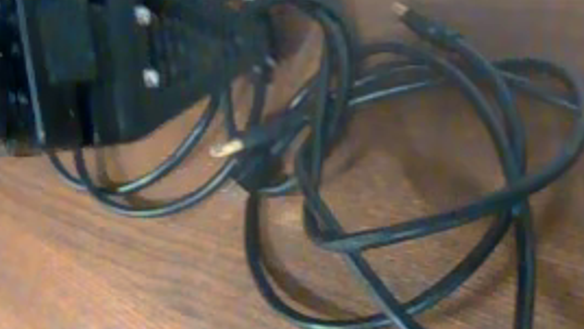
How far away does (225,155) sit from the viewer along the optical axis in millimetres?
348

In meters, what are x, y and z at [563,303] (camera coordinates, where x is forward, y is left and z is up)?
(0.219, -0.086, -0.044)

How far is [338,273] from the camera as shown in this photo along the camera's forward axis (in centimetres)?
28.1

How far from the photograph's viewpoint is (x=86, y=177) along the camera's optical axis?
1.387 feet

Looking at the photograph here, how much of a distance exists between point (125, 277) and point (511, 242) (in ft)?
0.68

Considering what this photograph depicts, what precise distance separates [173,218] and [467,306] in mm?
173

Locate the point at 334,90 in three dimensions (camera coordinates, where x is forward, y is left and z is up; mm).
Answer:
(314, -19, 32)

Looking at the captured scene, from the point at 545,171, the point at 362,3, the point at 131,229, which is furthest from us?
the point at 131,229

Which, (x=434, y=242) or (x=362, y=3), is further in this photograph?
(x=362, y=3)

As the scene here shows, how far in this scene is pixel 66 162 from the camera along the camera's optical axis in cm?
45.4

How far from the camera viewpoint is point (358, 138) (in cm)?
30.6

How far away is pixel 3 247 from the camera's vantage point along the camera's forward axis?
1.512 feet

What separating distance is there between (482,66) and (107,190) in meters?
0.23

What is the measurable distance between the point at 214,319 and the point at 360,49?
13.9 cm

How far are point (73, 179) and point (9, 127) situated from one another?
0.679ft

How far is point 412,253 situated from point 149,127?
0.349ft

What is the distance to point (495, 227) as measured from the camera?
23.8cm

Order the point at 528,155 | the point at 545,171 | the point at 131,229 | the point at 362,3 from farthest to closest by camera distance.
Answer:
1. the point at 131,229
2. the point at 362,3
3. the point at 528,155
4. the point at 545,171

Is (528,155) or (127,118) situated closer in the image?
(127,118)

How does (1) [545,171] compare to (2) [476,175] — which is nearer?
(1) [545,171]

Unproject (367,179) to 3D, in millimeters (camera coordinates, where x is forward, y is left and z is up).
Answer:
(293, -31, -7)

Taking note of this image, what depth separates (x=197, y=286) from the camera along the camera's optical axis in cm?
32.9

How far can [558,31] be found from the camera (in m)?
0.27
